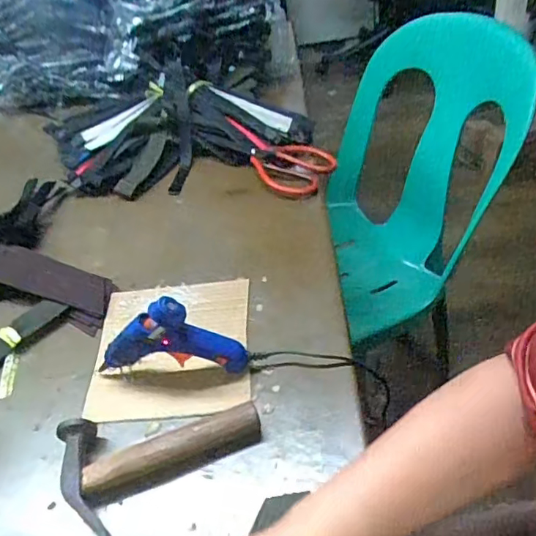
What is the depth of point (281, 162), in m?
0.725
